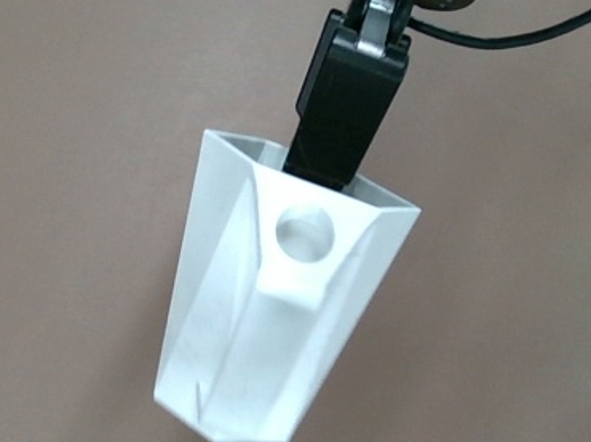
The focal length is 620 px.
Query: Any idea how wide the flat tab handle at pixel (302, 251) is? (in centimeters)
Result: 9.1
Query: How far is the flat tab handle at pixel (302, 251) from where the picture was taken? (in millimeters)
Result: 285
